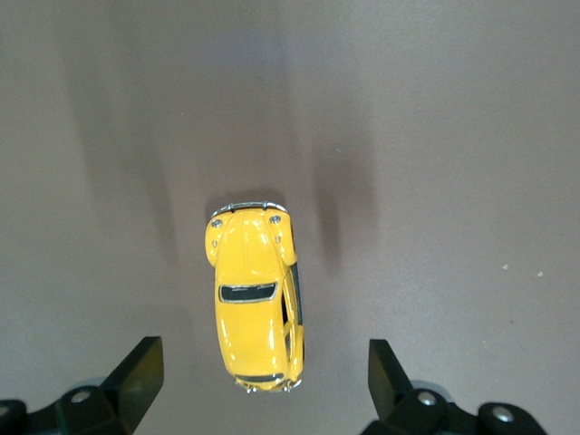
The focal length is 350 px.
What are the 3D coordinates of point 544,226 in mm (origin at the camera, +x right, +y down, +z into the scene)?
(134, 4, 185)

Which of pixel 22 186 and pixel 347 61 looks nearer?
pixel 347 61

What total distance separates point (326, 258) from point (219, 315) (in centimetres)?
6.6

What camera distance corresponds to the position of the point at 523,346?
20.1cm

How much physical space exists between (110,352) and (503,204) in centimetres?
25.4

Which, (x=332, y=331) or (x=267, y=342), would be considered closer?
(x=267, y=342)

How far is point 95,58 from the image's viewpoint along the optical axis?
7.37 inches

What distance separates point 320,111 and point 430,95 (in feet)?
0.18

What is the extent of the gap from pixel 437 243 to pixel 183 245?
14.5 centimetres

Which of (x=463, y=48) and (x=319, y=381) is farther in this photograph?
(x=319, y=381)

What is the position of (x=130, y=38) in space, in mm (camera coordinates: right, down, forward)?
(-86, -95, 183)

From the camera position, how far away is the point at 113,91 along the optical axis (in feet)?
0.62

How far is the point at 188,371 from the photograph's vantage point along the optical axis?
0.740 feet

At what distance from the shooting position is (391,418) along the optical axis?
0.307ft

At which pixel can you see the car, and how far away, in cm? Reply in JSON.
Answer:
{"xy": [253, 299], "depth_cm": 17.4}

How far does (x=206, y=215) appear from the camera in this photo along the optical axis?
0.20m

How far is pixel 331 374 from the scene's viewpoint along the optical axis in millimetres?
216

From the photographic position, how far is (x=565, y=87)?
0.17 metres
